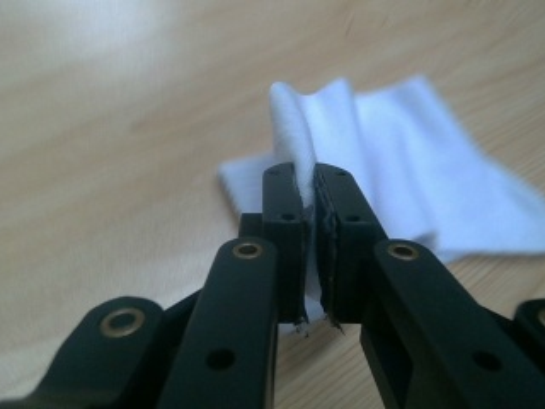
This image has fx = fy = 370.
How far is pixel (111, 121) from me, looking through this camera (cm)?
~15.9cm.
How far is pixel (532, 125) from me, looking through this camera (cm)?
~18.6cm.
How far is pixel (302, 86) from me, looking through this camera (cm)?
~17.9cm.
